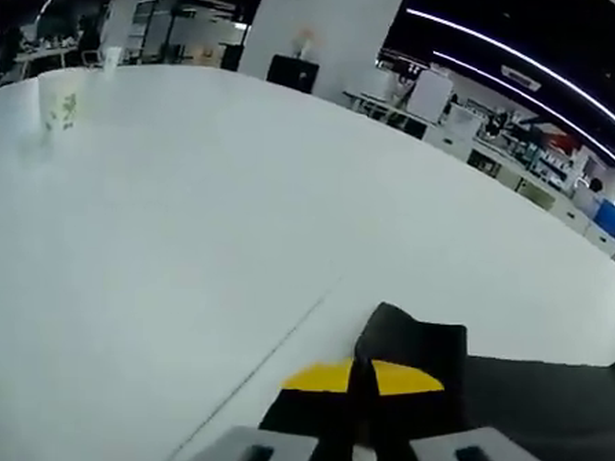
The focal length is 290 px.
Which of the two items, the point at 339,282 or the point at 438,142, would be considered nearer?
the point at 339,282

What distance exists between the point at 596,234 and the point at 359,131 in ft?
7.37

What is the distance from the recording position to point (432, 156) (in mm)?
734

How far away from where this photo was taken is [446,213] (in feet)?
1.19

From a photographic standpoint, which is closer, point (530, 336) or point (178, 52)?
point (530, 336)

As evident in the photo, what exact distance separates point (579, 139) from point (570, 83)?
185.6cm

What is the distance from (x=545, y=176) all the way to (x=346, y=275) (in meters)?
6.03

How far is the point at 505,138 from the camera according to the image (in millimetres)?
4382

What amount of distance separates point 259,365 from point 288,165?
0.850ft

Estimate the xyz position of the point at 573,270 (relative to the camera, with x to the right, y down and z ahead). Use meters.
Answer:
(0.463, 0.069, 0.348)

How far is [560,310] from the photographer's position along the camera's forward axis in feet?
0.73

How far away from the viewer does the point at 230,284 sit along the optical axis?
0.516 feet

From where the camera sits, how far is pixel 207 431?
3.38 inches

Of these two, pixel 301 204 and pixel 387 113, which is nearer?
pixel 301 204

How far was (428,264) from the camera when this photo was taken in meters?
0.23

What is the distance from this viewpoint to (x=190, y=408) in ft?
0.30

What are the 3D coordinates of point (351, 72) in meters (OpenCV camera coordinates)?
(0.343, -1.428, 2.318)
